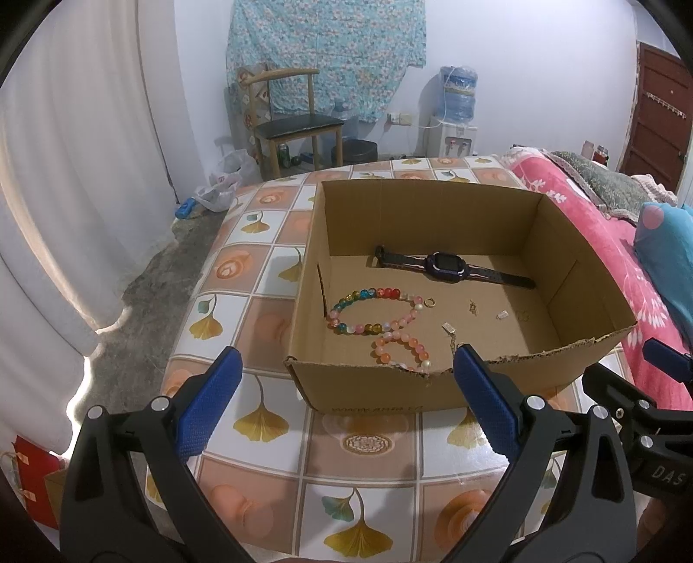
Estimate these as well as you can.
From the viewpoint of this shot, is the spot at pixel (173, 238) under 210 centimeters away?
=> Yes
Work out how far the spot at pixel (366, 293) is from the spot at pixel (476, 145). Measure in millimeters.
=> Around 1946 millimeters.
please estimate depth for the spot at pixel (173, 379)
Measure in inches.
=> About 9.2 inches from the camera.
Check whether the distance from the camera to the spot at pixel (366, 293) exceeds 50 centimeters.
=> No
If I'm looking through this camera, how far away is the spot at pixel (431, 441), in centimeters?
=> It's about 19.1 centimeters away.
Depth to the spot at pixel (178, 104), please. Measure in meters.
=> 1.004 meters, roughly.
